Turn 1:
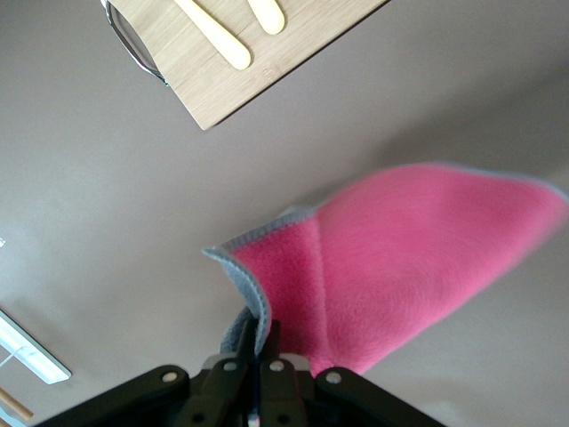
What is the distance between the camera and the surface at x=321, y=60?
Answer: The range from the camera to the surface at x=321, y=60 is 0.335 m.
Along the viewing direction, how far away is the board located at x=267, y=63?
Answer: The board located at x=267, y=63 appears at a camera distance of 0.338 m.
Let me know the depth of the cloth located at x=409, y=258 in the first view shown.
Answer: The estimated depth of the cloth located at x=409, y=258 in the first view shown from the camera is 0.230 m.
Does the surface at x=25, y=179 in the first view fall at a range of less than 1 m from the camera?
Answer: Yep
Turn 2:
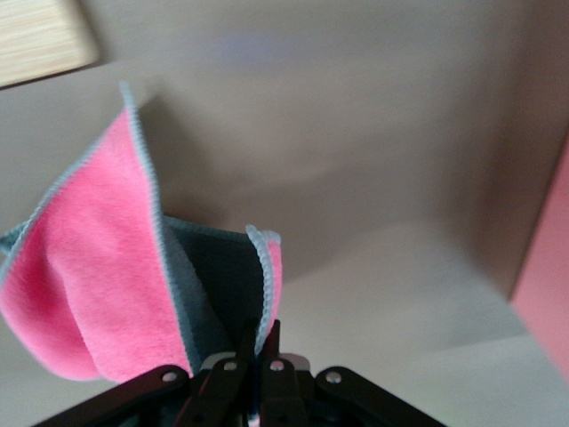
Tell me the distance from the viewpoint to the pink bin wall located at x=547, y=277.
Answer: The range from the camera to the pink bin wall located at x=547, y=277 is 0.260 m.
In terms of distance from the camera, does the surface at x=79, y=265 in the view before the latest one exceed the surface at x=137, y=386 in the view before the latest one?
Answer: Yep
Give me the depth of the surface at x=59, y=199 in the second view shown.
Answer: The distance between the lens and the surface at x=59, y=199 in the second view shown is 0.185 m.
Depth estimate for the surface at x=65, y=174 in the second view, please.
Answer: The depth of the surface at x=65, y=174 in the second view is 0.195 m.
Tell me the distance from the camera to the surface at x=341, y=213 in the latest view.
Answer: The distance from the camera to the surface at x=341, y=213 in the latest view comes out to 0.239 m.
